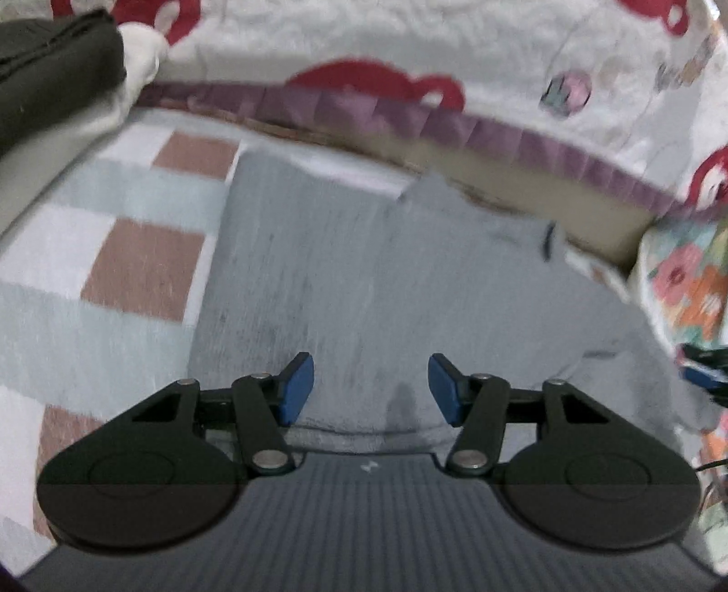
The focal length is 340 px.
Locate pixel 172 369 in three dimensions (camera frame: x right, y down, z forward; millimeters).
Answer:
(-97, 45, 146)

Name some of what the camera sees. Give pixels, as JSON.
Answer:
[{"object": "seemingly part-folded grey garment", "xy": [345, 273]}]

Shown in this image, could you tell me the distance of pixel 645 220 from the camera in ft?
1.560

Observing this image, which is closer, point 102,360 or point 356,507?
point 356,507

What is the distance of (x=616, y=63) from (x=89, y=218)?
0.571 meters

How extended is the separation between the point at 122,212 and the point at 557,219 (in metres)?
0.548

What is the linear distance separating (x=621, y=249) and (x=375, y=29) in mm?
593

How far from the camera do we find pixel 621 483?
43mm

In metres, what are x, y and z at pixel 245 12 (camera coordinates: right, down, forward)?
(-0.116, -0.255, 0.233)

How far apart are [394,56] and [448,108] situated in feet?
0.287

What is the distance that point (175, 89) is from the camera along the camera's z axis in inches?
10.95

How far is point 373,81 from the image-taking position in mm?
306

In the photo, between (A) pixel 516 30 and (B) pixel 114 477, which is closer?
(B) pixel 114 477

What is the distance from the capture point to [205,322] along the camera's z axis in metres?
0.166

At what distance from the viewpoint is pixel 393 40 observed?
27.3 centimetres

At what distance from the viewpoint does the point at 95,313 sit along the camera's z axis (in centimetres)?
14.0

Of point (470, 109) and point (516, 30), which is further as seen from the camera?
point (470, 109)

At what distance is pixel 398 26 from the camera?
10.30 inches
